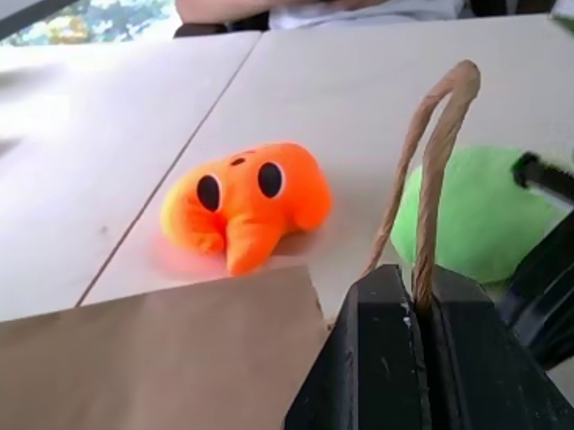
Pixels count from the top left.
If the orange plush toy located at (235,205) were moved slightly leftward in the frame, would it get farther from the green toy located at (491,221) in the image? yes
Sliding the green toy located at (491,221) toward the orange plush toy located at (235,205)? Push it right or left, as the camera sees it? left
